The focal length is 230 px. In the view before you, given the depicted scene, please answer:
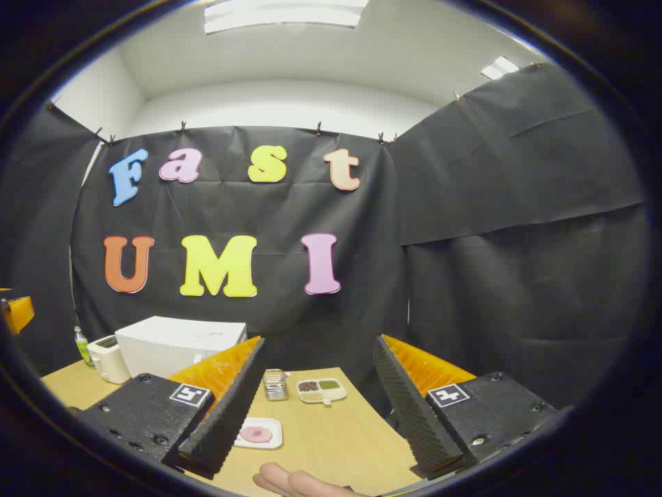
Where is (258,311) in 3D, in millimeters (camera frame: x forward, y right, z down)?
(890, -310, 312)

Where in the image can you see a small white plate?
(275, 441)

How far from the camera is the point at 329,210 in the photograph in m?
1.065

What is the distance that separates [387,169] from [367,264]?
25.57 inches

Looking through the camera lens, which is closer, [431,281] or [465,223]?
[465,223]

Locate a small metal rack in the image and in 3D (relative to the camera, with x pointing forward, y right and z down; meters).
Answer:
(275, 384), at (0.597, -0.177, 0.518)

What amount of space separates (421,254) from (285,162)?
2.811 ft

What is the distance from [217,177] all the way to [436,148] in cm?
108.9

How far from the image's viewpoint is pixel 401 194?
1.136m

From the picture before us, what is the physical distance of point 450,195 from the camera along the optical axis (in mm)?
826

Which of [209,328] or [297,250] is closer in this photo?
[209,328]

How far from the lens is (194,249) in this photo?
852mm

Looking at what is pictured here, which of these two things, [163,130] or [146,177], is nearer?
[146,177]

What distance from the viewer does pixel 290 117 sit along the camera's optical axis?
1213mm

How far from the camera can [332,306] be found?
0.984 m

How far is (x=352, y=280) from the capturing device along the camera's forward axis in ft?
3.401

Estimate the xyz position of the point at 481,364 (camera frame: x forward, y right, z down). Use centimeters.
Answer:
(56.4, 56.9, 47.4)

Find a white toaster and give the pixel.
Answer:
(107, 357)

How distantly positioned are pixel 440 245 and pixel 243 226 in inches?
34.56

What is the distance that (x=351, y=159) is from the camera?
114.0 cm
